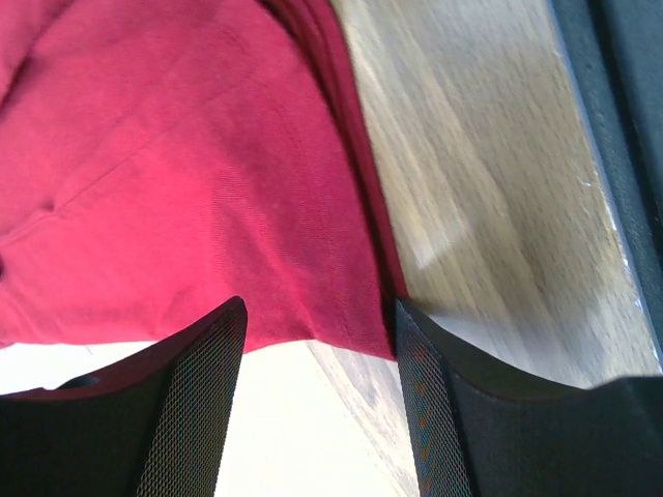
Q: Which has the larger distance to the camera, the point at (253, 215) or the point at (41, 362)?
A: the point at (41, 362)
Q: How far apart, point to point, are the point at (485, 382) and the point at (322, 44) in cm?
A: 10 cm
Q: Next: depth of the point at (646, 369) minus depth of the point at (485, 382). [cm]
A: 5 cm
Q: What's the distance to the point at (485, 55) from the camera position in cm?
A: 10 cm
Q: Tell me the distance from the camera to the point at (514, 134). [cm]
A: 11 cm
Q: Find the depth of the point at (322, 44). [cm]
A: 12 cm
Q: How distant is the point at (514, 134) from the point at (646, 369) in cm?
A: 8 cm
